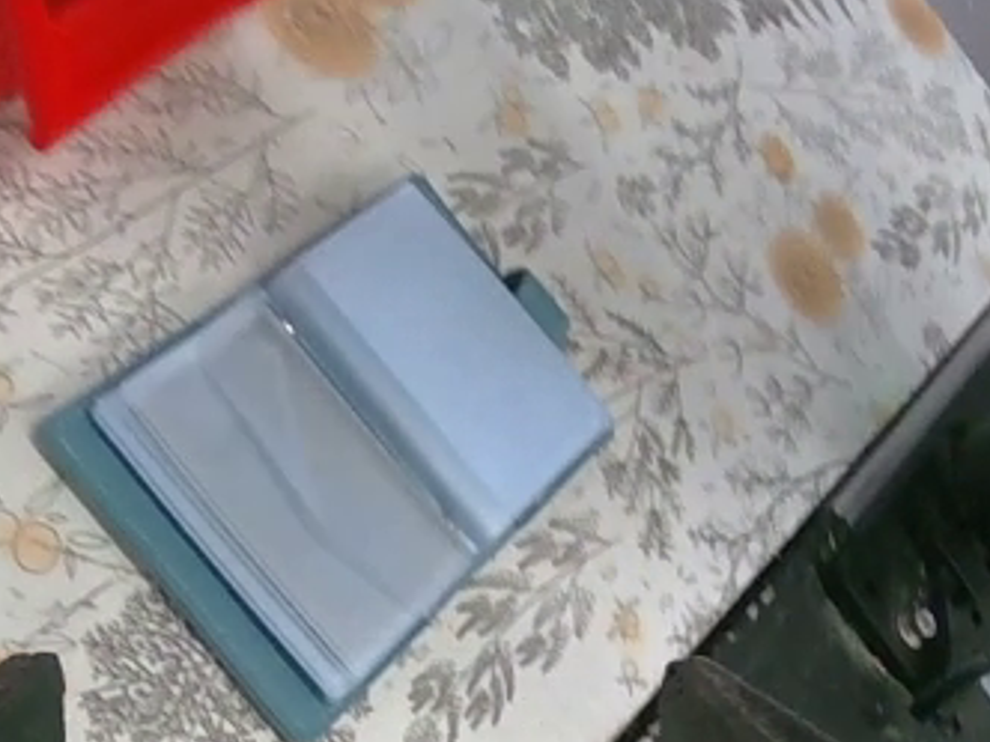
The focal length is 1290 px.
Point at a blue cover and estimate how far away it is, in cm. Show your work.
Location: (415, 365)
Opposite edges: (233, 300), (466, 576)
Apparent span = sqrt((466 - 233)**2 + (576 - 300)**2) = 361 px
Actual span ~ 9.8 cm
Depth = focal length * actual span / apparent span = 1290 * 9.8 / 361 = 35.0 cm
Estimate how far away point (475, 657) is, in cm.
36.3
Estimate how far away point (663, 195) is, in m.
0.479
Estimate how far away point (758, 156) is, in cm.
51.9
